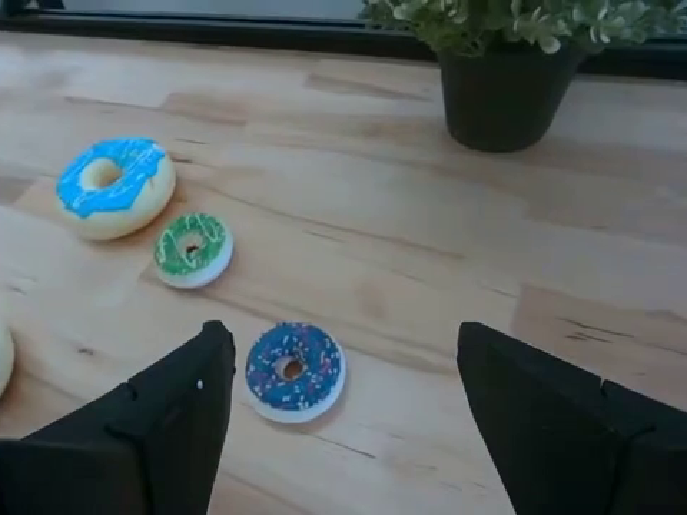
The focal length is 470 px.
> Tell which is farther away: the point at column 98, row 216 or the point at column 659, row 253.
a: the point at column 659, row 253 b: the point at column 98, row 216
b
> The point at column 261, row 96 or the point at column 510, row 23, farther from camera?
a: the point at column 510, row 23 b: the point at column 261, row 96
b
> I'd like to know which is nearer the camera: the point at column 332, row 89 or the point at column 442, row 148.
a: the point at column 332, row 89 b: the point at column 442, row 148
b
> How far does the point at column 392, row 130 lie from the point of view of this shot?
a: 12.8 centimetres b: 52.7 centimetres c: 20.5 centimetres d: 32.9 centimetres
d
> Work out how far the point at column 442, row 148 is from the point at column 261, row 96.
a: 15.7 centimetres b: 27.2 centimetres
a
